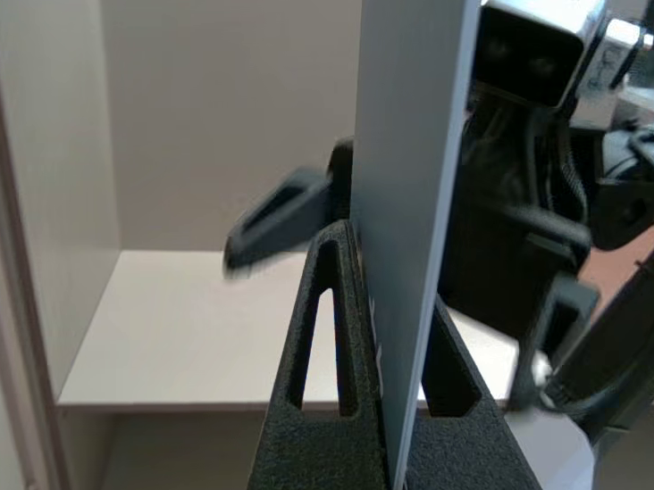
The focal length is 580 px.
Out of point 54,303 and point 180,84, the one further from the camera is point 180,84.
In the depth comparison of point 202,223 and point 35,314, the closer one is point 35,314.
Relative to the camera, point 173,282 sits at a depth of 1.161 metres.
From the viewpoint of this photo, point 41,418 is 0.814 metres away.
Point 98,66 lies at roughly 1.052 metres from the camera.
